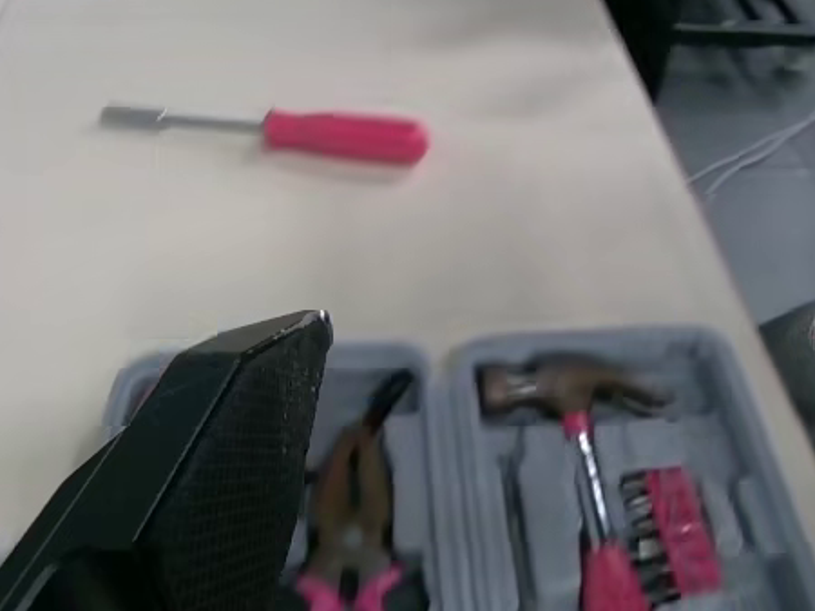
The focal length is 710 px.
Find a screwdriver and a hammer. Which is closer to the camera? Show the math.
Screwdriver: pixel (335, 135), depth ≈ 37.4 cm
Hammer: pixel (562, 385), depth ≈ 28.6 cm
Comparison: 28.6 < 37.4
Closer: hammer
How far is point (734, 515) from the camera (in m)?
0.264
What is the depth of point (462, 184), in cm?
38.3
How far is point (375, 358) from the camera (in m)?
0.285
